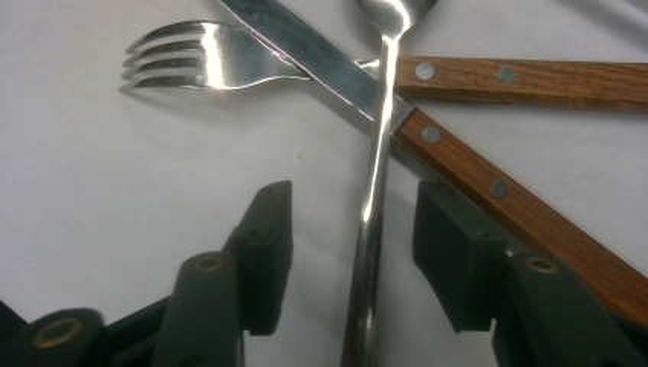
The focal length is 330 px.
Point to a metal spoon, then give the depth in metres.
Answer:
[378,153], 0.115 metres

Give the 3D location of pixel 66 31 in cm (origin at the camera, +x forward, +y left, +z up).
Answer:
(13.6, 10.6, 6.3)

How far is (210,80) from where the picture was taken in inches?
4.45

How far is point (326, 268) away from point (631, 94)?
4.63 inches

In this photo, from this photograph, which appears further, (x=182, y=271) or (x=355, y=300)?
(x=355, y=300)

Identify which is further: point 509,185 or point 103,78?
point 103,78

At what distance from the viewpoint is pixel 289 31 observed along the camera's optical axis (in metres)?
0.12

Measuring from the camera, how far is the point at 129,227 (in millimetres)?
125

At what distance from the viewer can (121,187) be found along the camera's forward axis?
127 millimetres

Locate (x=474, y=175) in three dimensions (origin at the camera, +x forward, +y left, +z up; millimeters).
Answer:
(107, -49, 3)

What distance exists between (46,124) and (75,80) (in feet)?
0.07

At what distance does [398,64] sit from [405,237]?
6.1 cm

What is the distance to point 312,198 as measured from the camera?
12.2 cm

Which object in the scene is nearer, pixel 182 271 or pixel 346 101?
pixel 182 271

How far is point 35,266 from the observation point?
12.6cm

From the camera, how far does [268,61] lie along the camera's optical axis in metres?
0.12

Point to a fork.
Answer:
(207, 58)

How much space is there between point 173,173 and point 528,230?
12.5 centimetres

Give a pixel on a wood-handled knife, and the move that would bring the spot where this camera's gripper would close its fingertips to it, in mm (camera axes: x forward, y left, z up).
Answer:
(306, 46), offset (6, 15, 55)

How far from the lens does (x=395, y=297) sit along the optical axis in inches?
4.58
